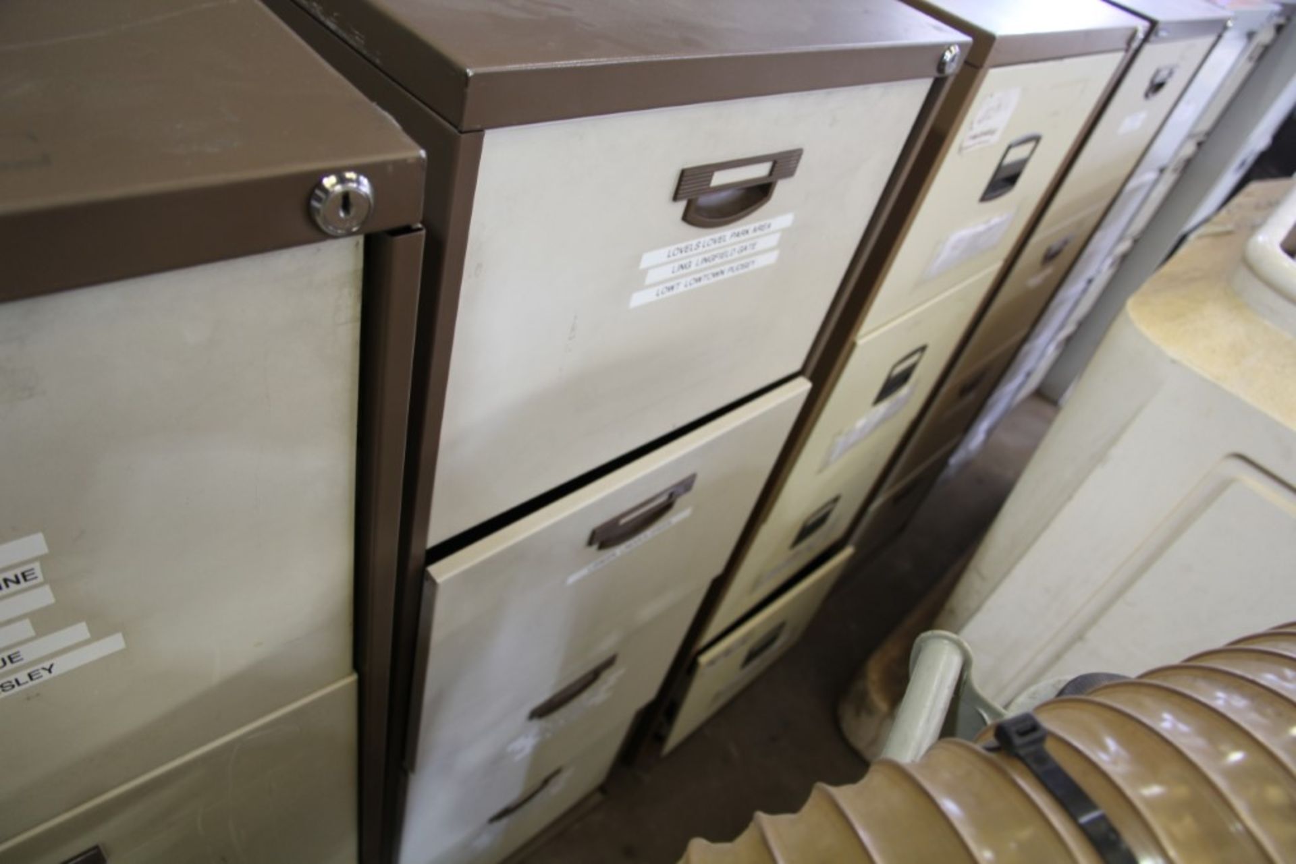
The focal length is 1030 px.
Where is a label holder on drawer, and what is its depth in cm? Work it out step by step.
Location: (735, 191)
Opposite edges: (684, 206), (800, 161)
Size in the image = sqrt((800 - 684)**2 + (206 - 161)**2) = 124 px
Actual size ~ 10.6 cm
Distance from the camera = focal length * actual size / size in the image = 1030 * 10.6 / 124 = 88.0 cm
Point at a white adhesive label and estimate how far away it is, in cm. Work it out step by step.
Location: (714, 241)
Opposite edges: (639, 263), (792, 218)
Size in the image = sqrt((792 - 639)**2 + (263 - 218)**2) = 159 px
Actual size ~ 13.9 cm
Distance from the camera = focal length * actual size / size in the image = 1030 * 13.9 / 159 = 90.0 cm
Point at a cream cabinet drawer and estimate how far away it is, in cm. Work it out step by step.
Location: (647, 278)
Opposite edges: (429, 527), (927, 81)
Size in the image = sqrt((927 - 429)**2 + (527 - 81)**2) = 669 px
Actual size ~ 57.5 cm
Distance from the camera = focal length * actual size / size in the image = 1030 * 57.5 / 669 = 88.5 cm
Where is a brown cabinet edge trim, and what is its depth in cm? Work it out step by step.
Location: (827, 355)
Opposite edges: (635, 759), (967, 65)
Size in the image = sqrt((967 - 635)**2 + (759 - 65)**2) = 769 px
Actual size ~ 90.8 cm
Distance from the camera = focal length * actual size / size in the image = 1030 * 90.8 / 769 = 121.6 cm
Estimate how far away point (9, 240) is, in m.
0.515
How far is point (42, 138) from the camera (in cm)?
54.5
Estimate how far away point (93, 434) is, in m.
0.615
